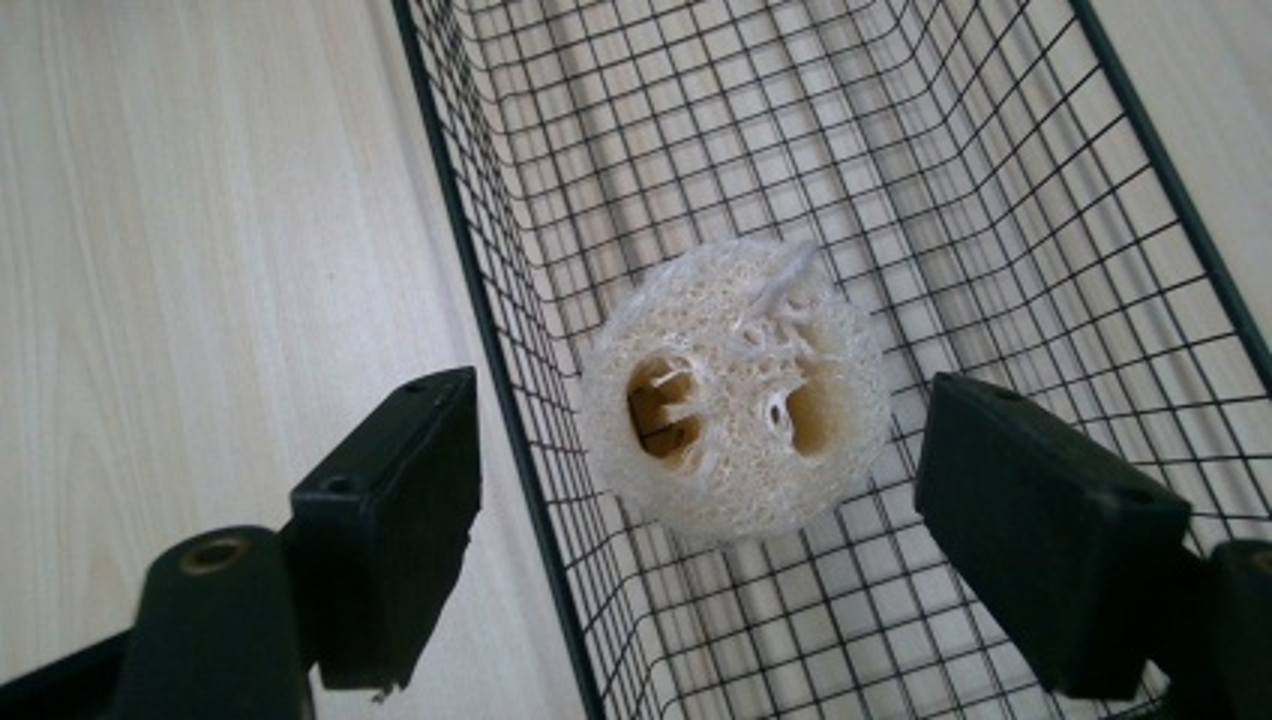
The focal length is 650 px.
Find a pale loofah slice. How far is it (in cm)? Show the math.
Location: (736, 391)
Edge pixels: (579, 416), (884, 366)
Apparent size = sqrt((884 - 579)^2 + (416 - 366)^2) = 309 px
Actual size ≈ 6.1 cm
Distance from the camera = focal length * actual size / apparent size = 650 * 6.1 / 309 = 12.8 cm
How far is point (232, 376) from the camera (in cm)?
23.0
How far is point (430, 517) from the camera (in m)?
0.077
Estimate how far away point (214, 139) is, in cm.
24.7
